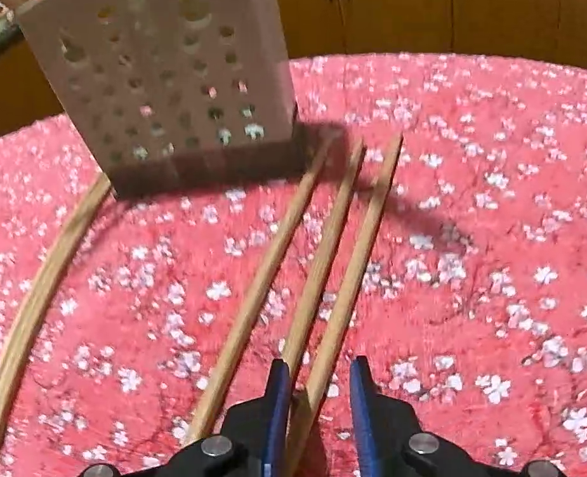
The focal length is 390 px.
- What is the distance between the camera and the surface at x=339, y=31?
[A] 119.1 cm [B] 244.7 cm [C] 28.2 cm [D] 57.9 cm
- A
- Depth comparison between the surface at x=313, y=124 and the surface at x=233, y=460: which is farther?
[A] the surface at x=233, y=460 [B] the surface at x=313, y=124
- B
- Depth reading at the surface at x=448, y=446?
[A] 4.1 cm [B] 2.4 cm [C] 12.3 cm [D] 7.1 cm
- D
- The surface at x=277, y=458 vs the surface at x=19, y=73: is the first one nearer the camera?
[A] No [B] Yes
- B
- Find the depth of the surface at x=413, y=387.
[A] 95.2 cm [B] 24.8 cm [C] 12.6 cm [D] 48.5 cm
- C
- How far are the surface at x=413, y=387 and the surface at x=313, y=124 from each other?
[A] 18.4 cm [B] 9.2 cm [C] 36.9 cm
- A
